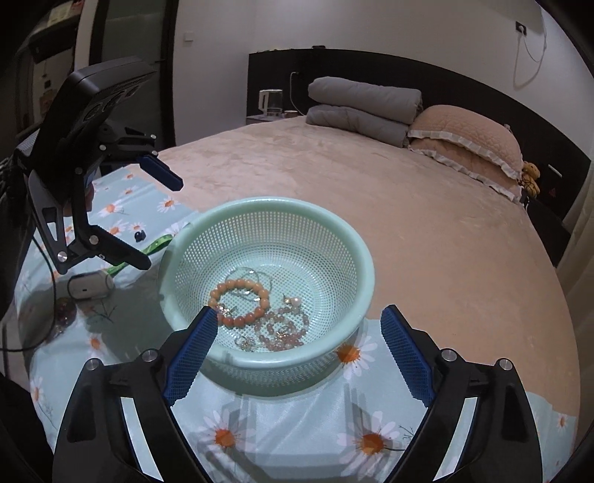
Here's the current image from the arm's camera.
How far back from the daisy cloth near 297,438 is the point at 178,167 along the optical axis? Use cm. Reply in plain English.
Something like 44.1 cm.
How far from the camera would you say the green strap near 156,245 is? Use cm. Reply in plain English.
That's 30.2 cm.
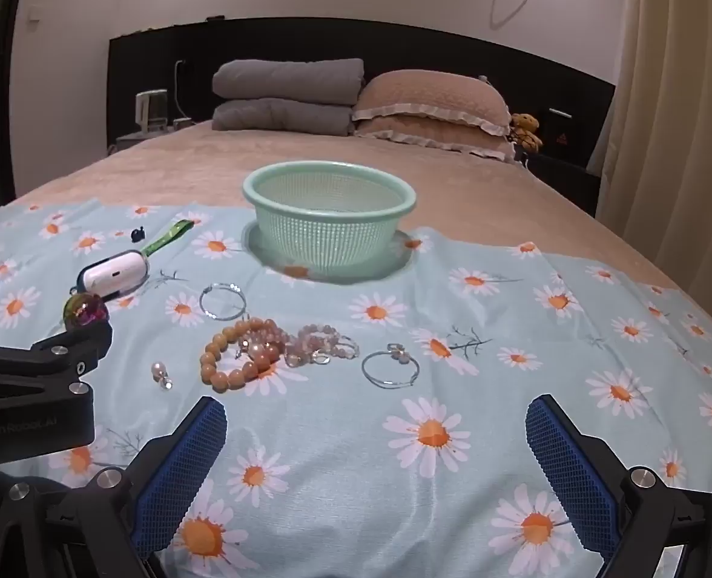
How far back from the green strap near 169,238 is the point at 321,142 along the optical axis? Use cm. Reply in plain English.
Something like 78.5 cm.
How far from the camera would you say the mint green basket near 329,223 is? Use cm. Reply in plain English.
That's 36.1 cm.
